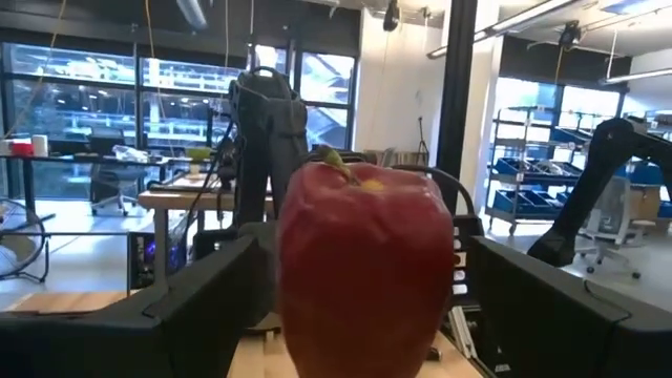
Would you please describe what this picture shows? A gripper holds a red, fruit-like object with a green stem in front of the camera, with black robot arms, tables, chairs, shelves and large windows in the room behind it.
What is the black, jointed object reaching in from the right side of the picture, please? A robot arm
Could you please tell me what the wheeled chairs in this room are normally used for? Sitting on
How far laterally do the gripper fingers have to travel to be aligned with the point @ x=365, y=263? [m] 0.003 m left
